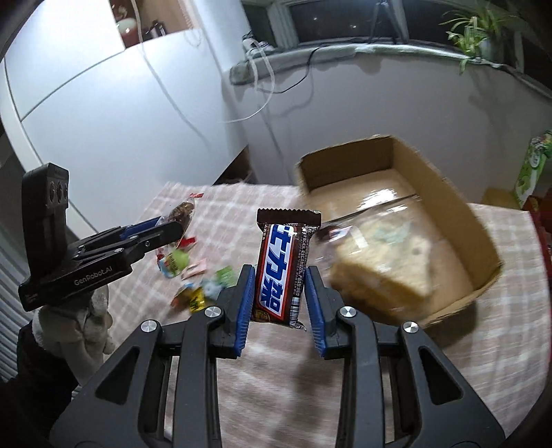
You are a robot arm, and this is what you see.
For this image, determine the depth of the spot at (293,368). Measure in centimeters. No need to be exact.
17cm
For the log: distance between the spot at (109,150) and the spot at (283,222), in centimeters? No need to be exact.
46cm
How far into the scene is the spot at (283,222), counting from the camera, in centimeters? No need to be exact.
12cm
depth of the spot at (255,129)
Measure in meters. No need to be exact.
0.75m
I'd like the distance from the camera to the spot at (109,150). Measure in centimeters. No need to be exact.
34cm
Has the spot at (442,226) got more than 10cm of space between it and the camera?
yes
